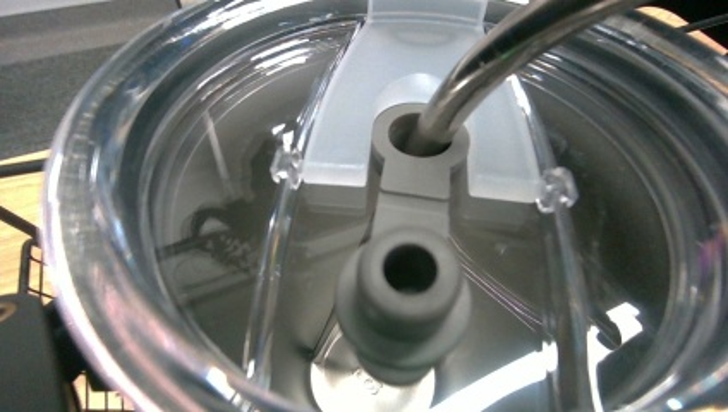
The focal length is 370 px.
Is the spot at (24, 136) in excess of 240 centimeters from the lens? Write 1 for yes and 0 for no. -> 0
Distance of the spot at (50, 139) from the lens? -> Roughly 106.0 centimeters from the viewpoint.
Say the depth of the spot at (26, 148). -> About 104.0 centimeters.
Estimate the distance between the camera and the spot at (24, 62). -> It's roughly 121.8 centimeters from the lens.
